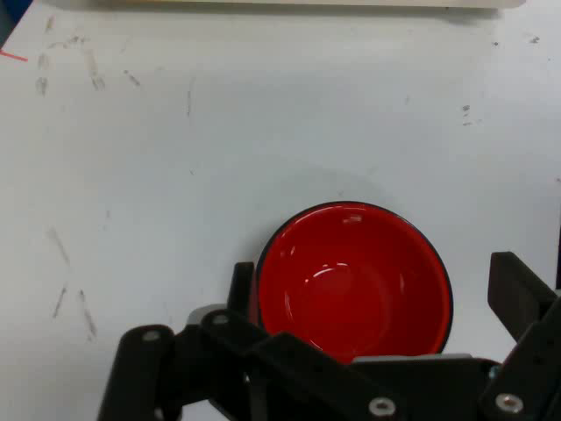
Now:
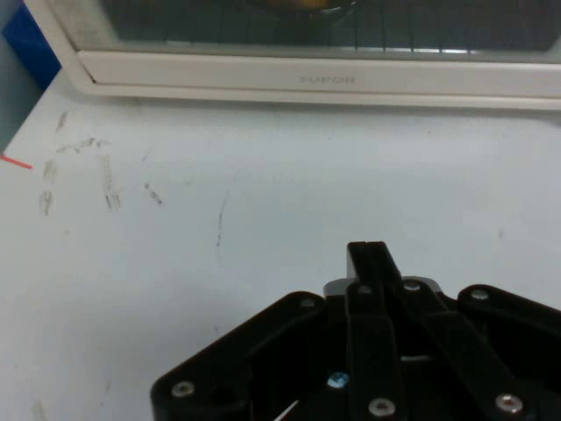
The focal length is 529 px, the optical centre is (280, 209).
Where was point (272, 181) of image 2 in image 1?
[229, 67]
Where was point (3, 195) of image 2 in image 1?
[5, 81]
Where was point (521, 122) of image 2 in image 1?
[424, 20]
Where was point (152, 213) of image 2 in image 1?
[133, 92]
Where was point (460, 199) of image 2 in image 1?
[377, 77]
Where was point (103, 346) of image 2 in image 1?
[101, 188]
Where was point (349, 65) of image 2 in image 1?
out of view
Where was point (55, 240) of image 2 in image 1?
[53, 114]
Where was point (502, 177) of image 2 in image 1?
[409, 60]
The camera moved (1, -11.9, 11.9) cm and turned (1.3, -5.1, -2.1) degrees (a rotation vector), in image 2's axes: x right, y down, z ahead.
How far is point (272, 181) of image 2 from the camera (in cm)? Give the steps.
In image 1: (229, 67)
Lens distortion: small
Corrected for the turn = (229, 67) rotated by (-1.3, 5.1, 2.1) degrees = (281, 79)
Shift in y = 79 − 181 = -102 px
Pixels from centre = 79 − 209 = -130 px
Depth = (focal length × move down − pixels from centre × move ahead) ÷ shift = (529 × (-11.9) − (-130) × 11.9) ÷ (-102) = (-6295.1 − (-1547)) ÷ (-102) = -4748.1 ÷ (-102) = 46.6 cm
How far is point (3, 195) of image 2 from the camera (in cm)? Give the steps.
In image 1: (5, 81)
Lens distortion: small
Corrected for the turn = (5, 81) rotated by (-1.3, 5.1, 2.1) degrees = (68, 90)
Shift in y = 90 − 195 = -105 px
Pixels from centre = 90 − 209 = -119 px
Depth = (focal length × move down − pixels from centre × move ahead) ÷ shift = (529 × (-11.9) − (-119) × 11.9) ÷ (-105) = (-6295.1 − (-1416.1)) ÷ (-105) = -4879 ÷ (-105) = 46.5 cm
